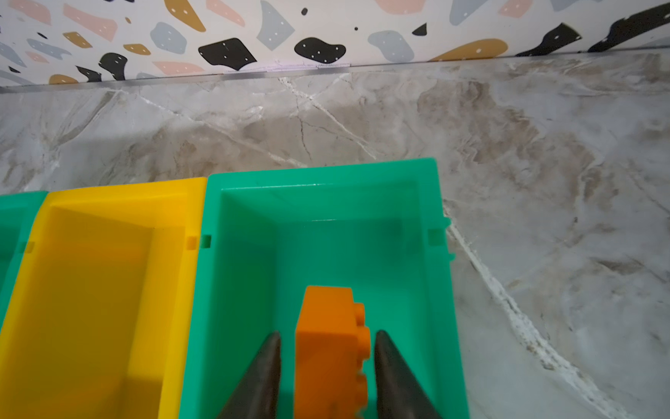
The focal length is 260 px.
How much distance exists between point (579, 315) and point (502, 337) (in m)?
0.046

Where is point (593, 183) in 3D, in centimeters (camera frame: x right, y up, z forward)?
(17.4, 1.7, 17.7)

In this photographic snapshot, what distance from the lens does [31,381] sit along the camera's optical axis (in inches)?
6.04

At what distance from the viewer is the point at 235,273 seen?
0.146 meters

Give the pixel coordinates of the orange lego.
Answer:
(330, 349)

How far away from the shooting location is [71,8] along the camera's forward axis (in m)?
0.222

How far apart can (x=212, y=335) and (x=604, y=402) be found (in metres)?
0.218

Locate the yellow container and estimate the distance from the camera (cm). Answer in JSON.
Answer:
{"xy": [98, 289], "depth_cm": 18.7}

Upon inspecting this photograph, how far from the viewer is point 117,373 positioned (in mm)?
198

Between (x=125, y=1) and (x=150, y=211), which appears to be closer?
(x=150, y=211)

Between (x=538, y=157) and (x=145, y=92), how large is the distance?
0.382 m

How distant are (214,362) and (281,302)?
0.212ft

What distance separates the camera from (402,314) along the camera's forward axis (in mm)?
175

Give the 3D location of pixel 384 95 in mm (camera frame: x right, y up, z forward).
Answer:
(43, 93, 221)

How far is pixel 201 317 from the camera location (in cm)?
12.5

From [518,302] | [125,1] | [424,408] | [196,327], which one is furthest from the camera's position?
[125,1]

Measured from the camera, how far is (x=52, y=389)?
162 mm

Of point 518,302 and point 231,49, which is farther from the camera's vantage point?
point 231,49

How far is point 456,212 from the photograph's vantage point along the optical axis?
188mm
